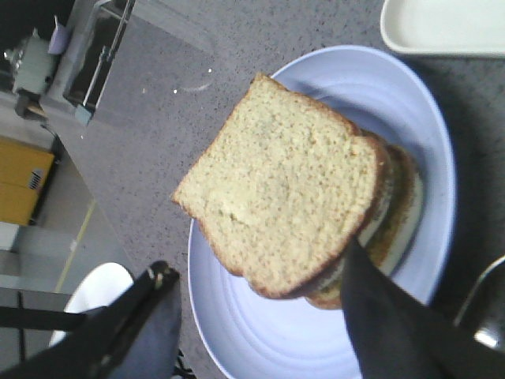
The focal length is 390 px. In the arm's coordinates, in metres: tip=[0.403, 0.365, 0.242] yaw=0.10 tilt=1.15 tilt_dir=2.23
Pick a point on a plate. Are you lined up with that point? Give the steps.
Plate: pixel (255, 335)
Spot straight below the gripper: (453, 327)
Gap right in the picture: about -0.137 m
Gap up in the picture: about 0.012 m (measured in the arm's xy plane; from this camera angle, the point appears below the landing spot)
Picture right, in the arm's axes = (cos(yaw), sin(yaw)) = (cos(0.10), sin(0.10)) = (0.995, 0.100)
Picture up, in the arm's axes = (-sin(yaw), cos(yaw)) = (-0.100, 0.995)
Move = gap right * picture right + gap up * picture up = -0.137 * (0.995, 0.100) + 0.012 * (-0.100, 0.995) = (-0.138, -0.002) m
Target = tip + move = (0.403, 0.365) + (-0.138, -0.002) = (0.265, 0.363) m
Distance to move = sqrt((-0.138)^2 + (-0.002)^2) = 0.138 m
Lined up (within 0.02 m)? 0.138 >= 0.02, so no
